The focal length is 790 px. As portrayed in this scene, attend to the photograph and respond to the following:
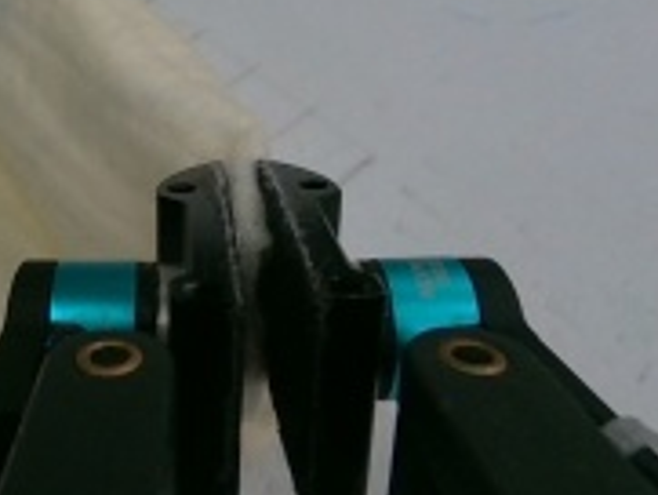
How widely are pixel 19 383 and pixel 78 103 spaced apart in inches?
2.53

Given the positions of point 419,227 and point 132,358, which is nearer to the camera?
point 132,358

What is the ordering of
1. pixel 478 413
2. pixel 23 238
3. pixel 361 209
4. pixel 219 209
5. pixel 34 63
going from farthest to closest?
pixel 361 209 → pixel 23 238 → pixel 34 63 → pixel 219 209 → pixel 478 413

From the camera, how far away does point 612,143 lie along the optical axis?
0.691 ft

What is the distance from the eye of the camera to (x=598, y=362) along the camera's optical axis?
17.0cm

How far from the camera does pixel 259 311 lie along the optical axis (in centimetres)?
9.4

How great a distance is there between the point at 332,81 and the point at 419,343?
0.140 metres

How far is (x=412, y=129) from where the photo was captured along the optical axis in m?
0.200

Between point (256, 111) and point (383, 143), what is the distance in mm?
31

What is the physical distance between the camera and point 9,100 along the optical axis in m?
0.140

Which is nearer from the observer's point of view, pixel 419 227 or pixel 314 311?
pixel 314 311

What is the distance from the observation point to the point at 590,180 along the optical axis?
0.661 ft

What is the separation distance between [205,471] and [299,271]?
2.2cm

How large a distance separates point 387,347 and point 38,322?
35 millimetres

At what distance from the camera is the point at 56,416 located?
0.196 ft

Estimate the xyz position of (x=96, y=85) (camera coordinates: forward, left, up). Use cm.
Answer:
(11.9, 3.6, 2.5)

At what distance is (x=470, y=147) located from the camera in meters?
0.200

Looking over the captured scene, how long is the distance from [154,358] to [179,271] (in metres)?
0.016

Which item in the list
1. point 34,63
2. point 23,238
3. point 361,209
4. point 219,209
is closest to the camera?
point 219,209

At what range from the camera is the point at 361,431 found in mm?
82

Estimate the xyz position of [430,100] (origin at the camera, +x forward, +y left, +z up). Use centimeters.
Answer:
(20.8, -2.5, 3.8)

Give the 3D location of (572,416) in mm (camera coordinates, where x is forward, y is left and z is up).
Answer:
(67, -18, -13)

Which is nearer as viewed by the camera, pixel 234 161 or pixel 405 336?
pixel 405 336
